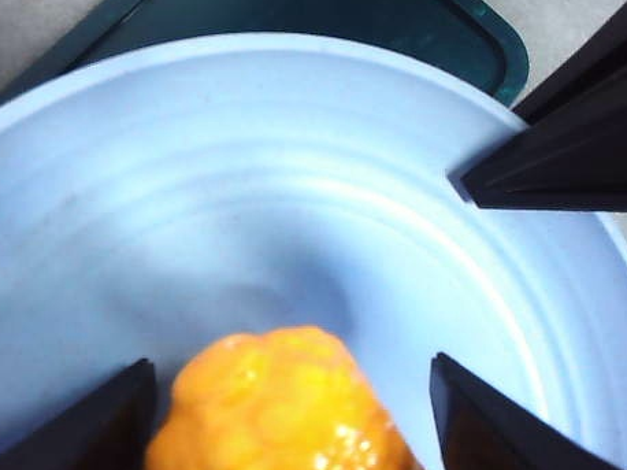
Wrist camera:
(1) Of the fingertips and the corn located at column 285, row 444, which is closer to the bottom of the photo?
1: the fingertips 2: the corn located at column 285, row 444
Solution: 2
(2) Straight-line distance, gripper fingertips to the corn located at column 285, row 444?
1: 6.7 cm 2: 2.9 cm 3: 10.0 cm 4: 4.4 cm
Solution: 2
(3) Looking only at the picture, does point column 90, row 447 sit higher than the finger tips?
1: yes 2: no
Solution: 2
